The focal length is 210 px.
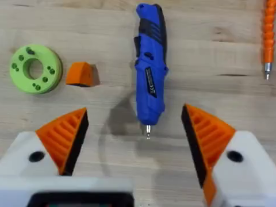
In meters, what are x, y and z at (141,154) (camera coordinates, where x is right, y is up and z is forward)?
(0.007, -0.094, 0.388)

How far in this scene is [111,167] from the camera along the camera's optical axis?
15.30 inches

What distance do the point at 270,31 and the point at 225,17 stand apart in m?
0.08

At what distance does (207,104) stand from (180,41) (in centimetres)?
12.4

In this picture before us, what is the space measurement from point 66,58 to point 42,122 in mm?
127

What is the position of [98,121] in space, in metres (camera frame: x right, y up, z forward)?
(-0.074, -0.032, 0.386)

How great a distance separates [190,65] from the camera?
384 millimetres

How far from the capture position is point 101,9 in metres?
0.38

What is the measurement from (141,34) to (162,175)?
25.3 centimetres

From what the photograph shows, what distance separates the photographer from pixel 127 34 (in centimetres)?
38.2

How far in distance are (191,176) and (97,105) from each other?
216mm

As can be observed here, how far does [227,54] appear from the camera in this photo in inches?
15.11

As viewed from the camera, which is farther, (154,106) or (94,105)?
(94,105)

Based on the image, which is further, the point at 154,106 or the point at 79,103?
the point at 79,103

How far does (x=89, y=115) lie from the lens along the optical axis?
38.6 centimetres

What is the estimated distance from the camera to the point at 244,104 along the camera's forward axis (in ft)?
1.27

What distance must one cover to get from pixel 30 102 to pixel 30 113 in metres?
0.02

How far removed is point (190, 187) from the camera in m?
0.39

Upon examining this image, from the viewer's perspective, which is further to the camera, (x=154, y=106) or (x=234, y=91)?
(x=234, y=91)

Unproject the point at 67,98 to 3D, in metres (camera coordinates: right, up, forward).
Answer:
(-0.132, 0.009, 0.385)

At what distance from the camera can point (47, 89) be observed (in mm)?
367
